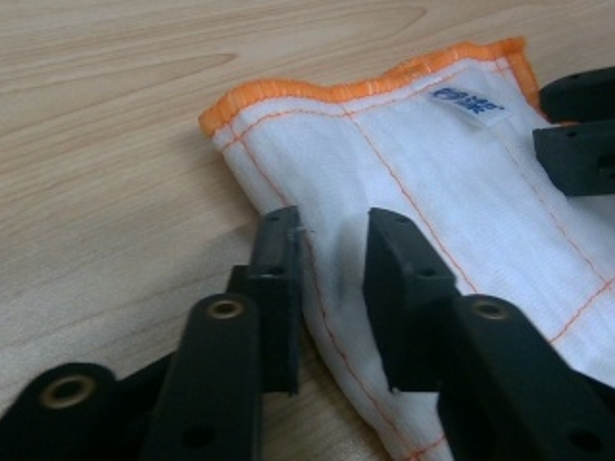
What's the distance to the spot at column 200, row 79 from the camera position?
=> ~5.5 inches
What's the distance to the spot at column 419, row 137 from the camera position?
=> ~5.4 inches
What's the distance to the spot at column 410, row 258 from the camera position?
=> ~3.1 inches
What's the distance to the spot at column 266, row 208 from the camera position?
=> ~4.0 inches
